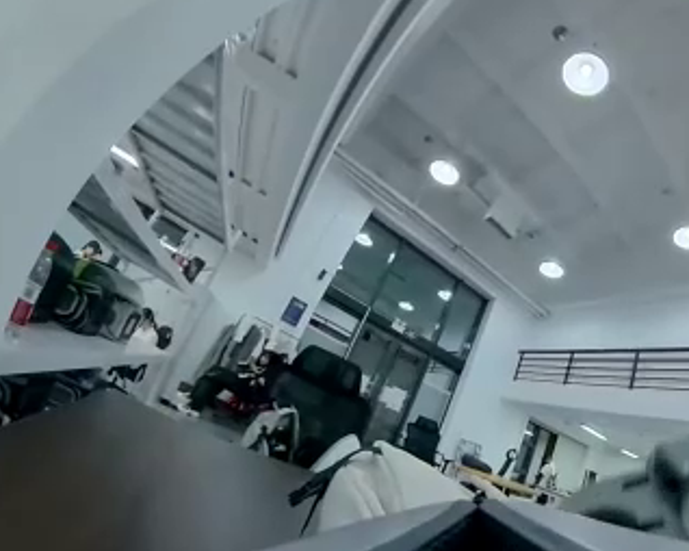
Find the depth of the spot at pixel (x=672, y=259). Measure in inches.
154.6 in
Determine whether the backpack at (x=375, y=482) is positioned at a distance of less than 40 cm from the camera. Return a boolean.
true
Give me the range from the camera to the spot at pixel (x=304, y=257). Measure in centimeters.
599.7 cm
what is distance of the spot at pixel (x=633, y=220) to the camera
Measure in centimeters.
413.5 cm
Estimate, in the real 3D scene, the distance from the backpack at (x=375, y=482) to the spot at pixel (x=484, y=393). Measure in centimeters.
675.9 cm
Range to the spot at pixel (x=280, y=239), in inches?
201.1 in
